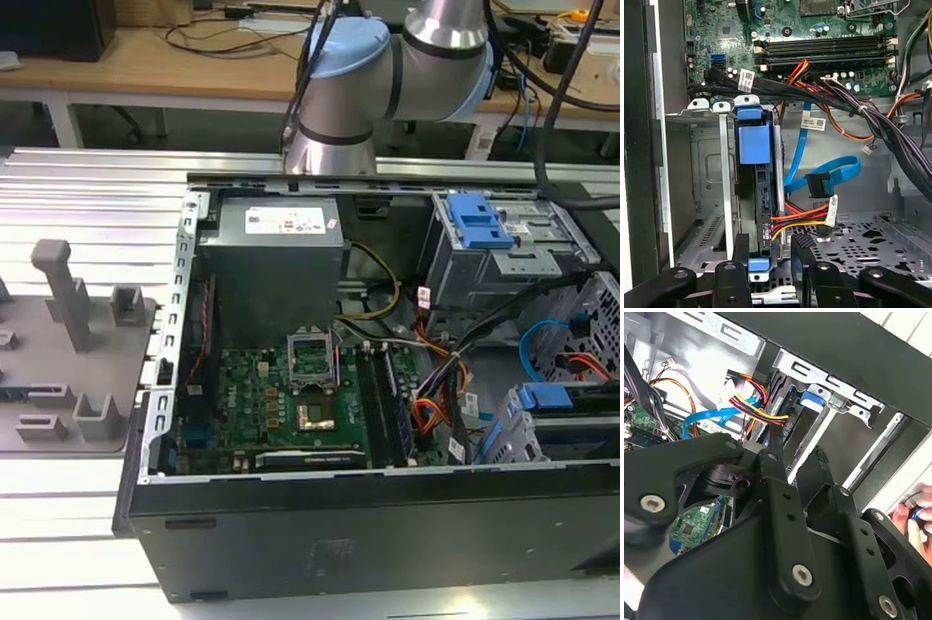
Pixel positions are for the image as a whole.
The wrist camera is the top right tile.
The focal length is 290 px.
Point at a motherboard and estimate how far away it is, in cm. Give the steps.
Position in the image: (813, 3)
Opposite edges: (686, 27), (894, 27)
Span in pixels = 894 - 686 = 208 px
Physical span ≈ 24.2 cm
Depth = focal length × physical span / span in pixels = 290 × 24.2 / 208 = 33.7 cm
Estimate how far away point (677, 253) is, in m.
0.234
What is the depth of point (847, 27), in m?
0.334
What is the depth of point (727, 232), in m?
0.205
